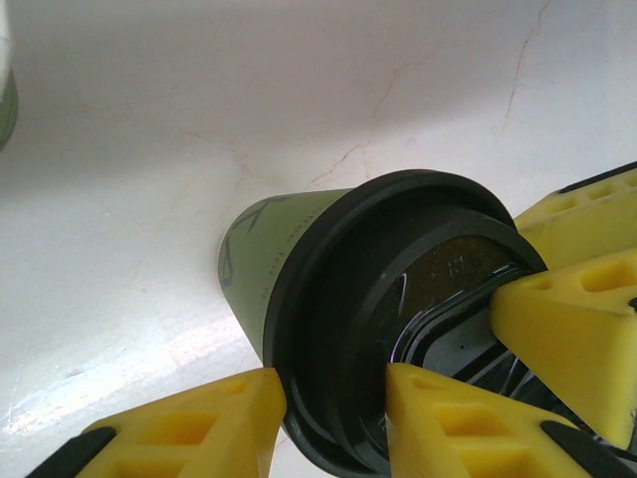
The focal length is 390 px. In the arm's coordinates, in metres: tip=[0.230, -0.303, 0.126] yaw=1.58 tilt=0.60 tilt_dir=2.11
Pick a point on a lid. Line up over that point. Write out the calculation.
Lid: at (348, 330)
Going straight down, the gripper lands at: (325, 384)
Error right in the image ~ 0.001 m
Error up in the image ~ 0.016 m
Image right, in the arm's axes = (cos(yaw), sin(yaw)) = (cos(1.58), sin(1.58)) = (-0.009, 1.000)
Image up, in the arm's axes = (-sin(yaw), cos(yaw)) = (-1.000, -0.009)
Move = error right * image right + error up * image up = 0.001 * (-0.009, 1.000) + 0.016 * (-1.000, -0.009) = (-0.016, 0.001) m
New position = tip + move = (0.230, -0.303) + (-0.016, 0.001) = (0.214, -0.302) m
Distance to move = sqrt((-0.016)**2 + 0.001**2) = 0.016 m
Lined up before the move (within 0.02 m)? 0.016 < 0.02, so yes
